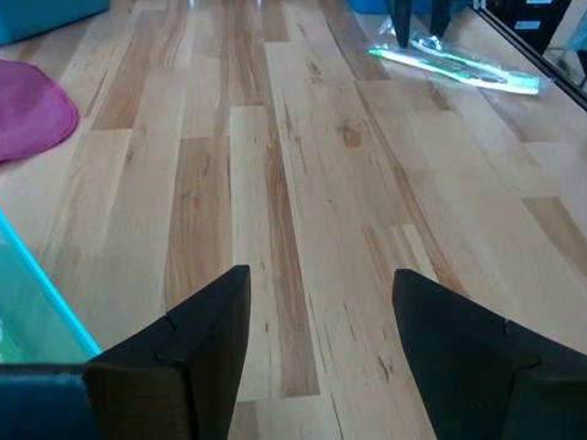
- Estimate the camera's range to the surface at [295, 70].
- 44.5 centimetres.
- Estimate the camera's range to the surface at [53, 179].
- 31.2 centimetres.
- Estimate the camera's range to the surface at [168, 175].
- 31.9 centimetres.
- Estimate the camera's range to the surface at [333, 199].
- 30.6 centimetres.
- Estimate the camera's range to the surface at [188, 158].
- 33.4 centimetres.
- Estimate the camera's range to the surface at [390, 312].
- 24.1 centimetres.
